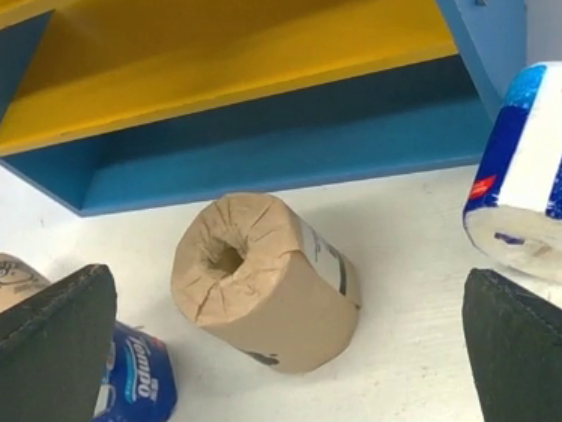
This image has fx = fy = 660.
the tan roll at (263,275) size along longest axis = 6 in.
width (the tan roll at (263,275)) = 4 in.
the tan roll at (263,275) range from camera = 17 in.
